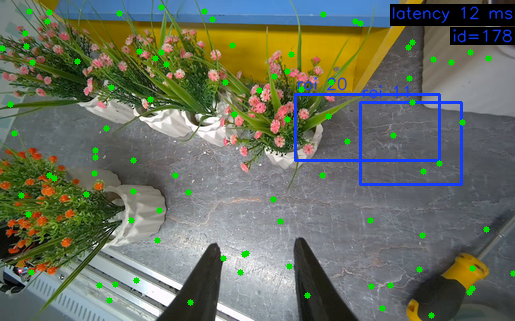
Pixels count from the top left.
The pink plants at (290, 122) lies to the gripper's right.
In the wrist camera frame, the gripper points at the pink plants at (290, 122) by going up.
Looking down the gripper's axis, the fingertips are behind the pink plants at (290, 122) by 10.5 centimetres.
